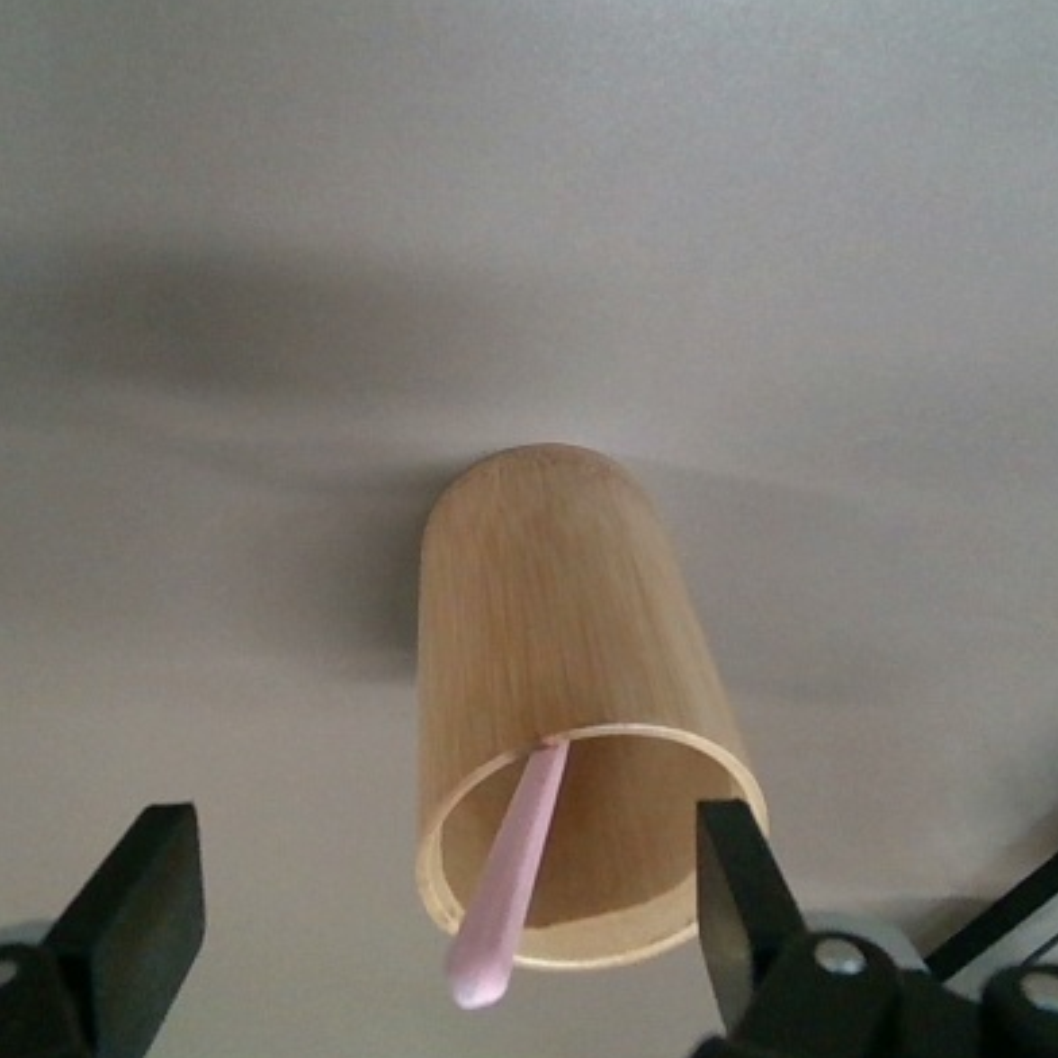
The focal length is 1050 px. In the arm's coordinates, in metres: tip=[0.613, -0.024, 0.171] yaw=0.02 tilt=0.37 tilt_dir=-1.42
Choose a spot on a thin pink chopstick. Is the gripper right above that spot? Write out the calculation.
Thin pink chopstick: pixel (506, 881)
Going straight down, the gripper lands at: (446, 389)
Error right in the image ≈ 0.008 m
Error up in the image ≈ 0.000 m
Image right, in the arm's axes = (cos(yaw), sin(yaw)) = (cos(0.02), sin(0.02)) = (1.000, 0.020)
Image up, in the arm's axes = (-sin(yaw), cos(yaw)) = (-0.020, 1.000)
Move = error right × image right + error up × image up = 0.008 × (1.000, 0.020) + 0.000 × (-0.020, 1.000) = (0.008, 0.000) m
Target = tip + move = (0.613, -0.024) + (0.008, 0.000) = (0.621, -0.024) m
Distance to move = √(0.008² + 0.000²) = 0.008 m
Lined up (within 0.02 m)? 0.008 < 0.02, so yes
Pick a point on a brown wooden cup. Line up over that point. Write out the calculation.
Brown wooden cup: pixel (557, 638)
Going straight down, the gripper lands at: (446, 389)
Error right in the image ≈ 0.025 m
Error up in the image ≈ -0.023 m
Image right, in the arm's axes = (cos(yaw), sin(yaw)) = (cos(0.02), sin(0.02)) = (1.000, 0.020)
Image up, in the arm's axes = (-sin(yaw), cos(yaw)) = (-0.020, 1.000)
Move = error right × image right + error up × image up = 0.025 × (1.000, 0.020) + (-0.023) × (-0.020, 1.000) = (0.025, -0.022) m
Target = tip + move = (0.613, -0.024) + (0.025, -0.022) = (0.638, -0.046) m
Distance to move = √(0.025² + (-0.022)²) = 0.033 m
Lined up before the move (within 0.02 m)? 0.033 ≥ 0.02, so no
